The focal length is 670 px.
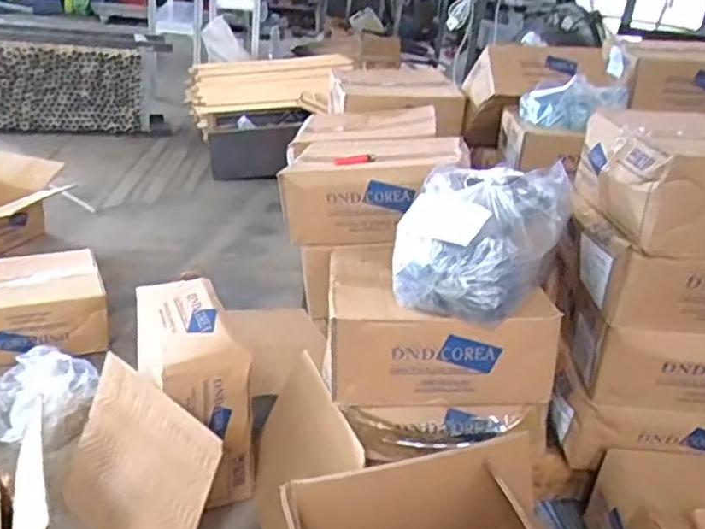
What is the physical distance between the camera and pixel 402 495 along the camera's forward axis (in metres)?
0.862

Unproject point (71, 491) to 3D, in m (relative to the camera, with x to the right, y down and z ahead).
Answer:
(-0.466, 0.377, 1.115)

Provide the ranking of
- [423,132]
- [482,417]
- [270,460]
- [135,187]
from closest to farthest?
[482,417] → [270,460] → [423,132] → [135,187]

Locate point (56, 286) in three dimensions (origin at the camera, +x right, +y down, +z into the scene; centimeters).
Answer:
(-64.7, 4.9, 147.5)

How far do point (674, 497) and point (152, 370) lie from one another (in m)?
0.818

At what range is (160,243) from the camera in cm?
220.7

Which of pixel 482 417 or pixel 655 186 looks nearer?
pixel 655 186

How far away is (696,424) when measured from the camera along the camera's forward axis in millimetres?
1003

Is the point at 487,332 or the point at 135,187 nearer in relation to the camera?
the point at 487,332

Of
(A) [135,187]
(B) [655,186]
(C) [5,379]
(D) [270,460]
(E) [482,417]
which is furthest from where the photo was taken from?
(A) [135,187]

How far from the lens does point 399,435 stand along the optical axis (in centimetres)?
98.8

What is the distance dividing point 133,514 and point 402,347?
0.490 metres

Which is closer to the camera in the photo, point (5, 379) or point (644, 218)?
point (644, 218)

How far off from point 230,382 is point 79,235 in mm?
1475

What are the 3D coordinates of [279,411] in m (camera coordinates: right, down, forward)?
(-0.125, 0.254, 1.161)

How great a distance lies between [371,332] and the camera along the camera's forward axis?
2.997ft

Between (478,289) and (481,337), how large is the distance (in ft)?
0.268

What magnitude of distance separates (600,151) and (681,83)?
1145 mm

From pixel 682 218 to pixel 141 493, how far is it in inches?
33.75

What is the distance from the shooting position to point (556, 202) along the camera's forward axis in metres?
0.977

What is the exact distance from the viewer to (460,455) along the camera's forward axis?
2.756 feet

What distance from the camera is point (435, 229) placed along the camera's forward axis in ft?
3.090

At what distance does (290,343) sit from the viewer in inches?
52.98
